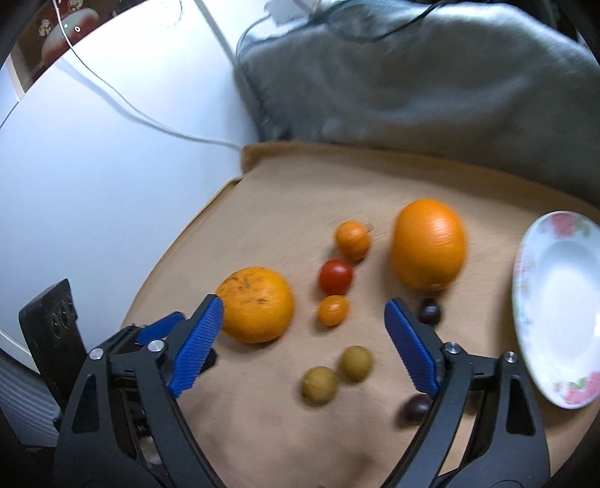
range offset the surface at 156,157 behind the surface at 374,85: 6.5 cm
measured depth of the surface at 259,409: 15.0 cm
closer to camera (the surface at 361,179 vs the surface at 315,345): The surface at 315,345
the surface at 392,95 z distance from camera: 20.6 cm
